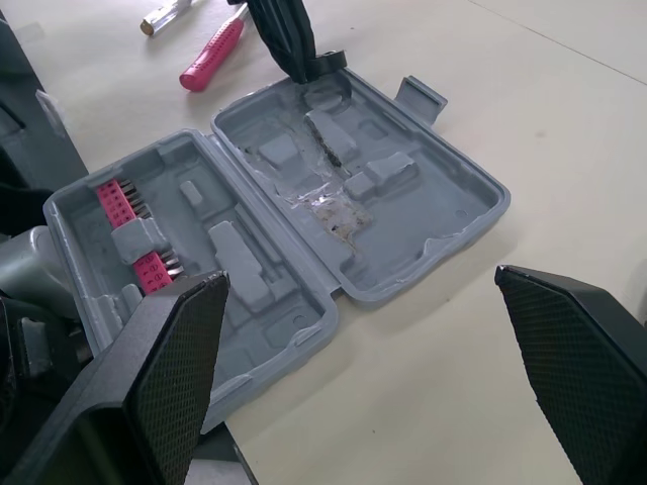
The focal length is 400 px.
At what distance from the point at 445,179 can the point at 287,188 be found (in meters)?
0.108

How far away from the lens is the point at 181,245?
0.840 ft

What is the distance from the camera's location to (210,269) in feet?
0.800

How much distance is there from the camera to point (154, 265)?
0.236m

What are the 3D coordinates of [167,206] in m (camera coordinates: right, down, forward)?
(-0.110, -0.026, 0.276)

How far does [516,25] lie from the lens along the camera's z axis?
38.8 centimetres

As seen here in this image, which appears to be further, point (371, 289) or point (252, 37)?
point (252, 37)

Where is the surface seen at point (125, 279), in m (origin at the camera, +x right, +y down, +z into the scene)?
(-0.123, 0.022, 0.242)

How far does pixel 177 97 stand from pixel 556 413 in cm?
37.5

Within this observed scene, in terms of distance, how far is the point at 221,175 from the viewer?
274 millimetres

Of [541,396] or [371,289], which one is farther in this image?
[371,289]

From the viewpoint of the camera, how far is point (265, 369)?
19.2cm

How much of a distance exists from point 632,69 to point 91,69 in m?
0.503

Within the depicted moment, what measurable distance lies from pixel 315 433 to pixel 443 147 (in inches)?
7.66

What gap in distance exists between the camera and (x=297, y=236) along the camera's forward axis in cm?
24.1

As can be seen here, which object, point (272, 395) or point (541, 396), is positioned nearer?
point (541, 396)

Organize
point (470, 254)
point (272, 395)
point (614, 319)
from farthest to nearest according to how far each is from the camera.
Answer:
point (470, 254) > point (272, 395) > point (614, 319)

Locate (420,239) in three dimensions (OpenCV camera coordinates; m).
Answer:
(0.058, -0.002, 0.244)

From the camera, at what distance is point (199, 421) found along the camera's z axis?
8.0 cm

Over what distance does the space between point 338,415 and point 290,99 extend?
24.3 centimetres

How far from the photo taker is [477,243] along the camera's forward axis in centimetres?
24.8

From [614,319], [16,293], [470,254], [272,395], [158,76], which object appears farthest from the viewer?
[158,76]

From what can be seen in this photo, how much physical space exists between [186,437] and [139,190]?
252 millimetres
